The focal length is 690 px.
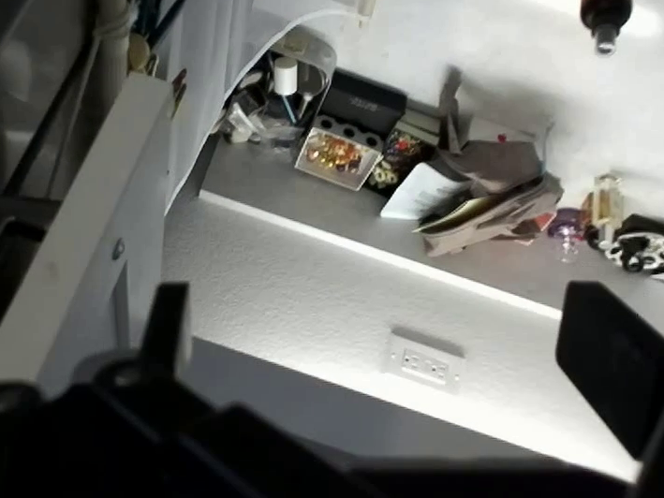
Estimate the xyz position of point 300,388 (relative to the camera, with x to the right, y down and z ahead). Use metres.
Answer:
(-0.030, 0.126, 0.627)

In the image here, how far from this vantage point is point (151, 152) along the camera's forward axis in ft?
0.872

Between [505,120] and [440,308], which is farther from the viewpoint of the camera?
[440,308]

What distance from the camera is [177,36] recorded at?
18.38 inches

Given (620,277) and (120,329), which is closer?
(120,329)

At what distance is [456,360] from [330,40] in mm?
498

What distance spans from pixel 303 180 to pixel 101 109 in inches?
30.50

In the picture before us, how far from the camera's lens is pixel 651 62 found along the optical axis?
34.24 inches

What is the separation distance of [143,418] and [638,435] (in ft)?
0.313

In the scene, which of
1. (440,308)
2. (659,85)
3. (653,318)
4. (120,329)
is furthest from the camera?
(653,318)

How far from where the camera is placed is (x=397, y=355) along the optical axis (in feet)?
3.364

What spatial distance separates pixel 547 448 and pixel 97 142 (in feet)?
3.069

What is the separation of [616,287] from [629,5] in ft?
1.863

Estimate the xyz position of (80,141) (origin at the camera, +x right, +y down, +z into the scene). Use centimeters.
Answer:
(-12.4, -5.3, 32.4)

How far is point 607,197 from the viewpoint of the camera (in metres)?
1.057

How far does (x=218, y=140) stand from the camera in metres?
1.087

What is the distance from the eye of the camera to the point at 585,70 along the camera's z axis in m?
0.900

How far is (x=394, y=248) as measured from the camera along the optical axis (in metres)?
1.088

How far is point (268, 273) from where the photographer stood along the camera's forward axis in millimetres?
1022

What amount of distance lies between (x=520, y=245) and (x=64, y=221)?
39.68 inches

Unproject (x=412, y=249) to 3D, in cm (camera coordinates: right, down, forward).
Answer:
(12.2, 0.0, 109.6)

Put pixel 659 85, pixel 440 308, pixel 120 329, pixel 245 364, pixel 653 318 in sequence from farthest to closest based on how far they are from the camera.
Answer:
pixel 653 318 > pixel 440 308 > pixel 659 85 > pixel 245 364 > pixel 120 329

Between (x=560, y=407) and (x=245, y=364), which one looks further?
(x=560, y=407)
